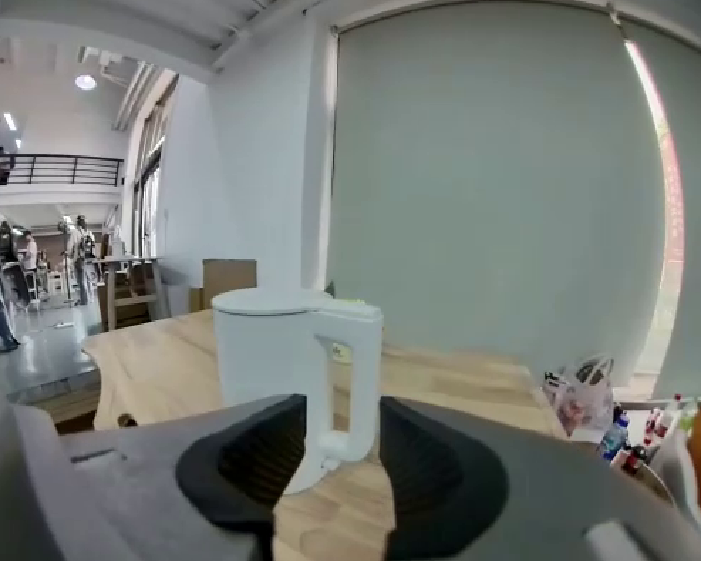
Of the point at (x=152, y=218) and the kettle at (x=266, y=369), nearest the camera position is the kettle at (x=266, y=369).
From where the picture was taken, the point at (x=536, y=254) is about 74 cm away.
Along the camera's viewing axis, the point at (x=421, y=282) is 98 cm out.
From the viewpoint of this photo, the point at (x=484, y=379) is 49 cm away.
By my estimate, the point at (x=454, y=286) is 91 cm from the camera.
The distance between the lens and the point at (x=407, y=332) is 103 cm.
In this image, the depth of the point at (x=396, y=204) is roughly 99 cm.
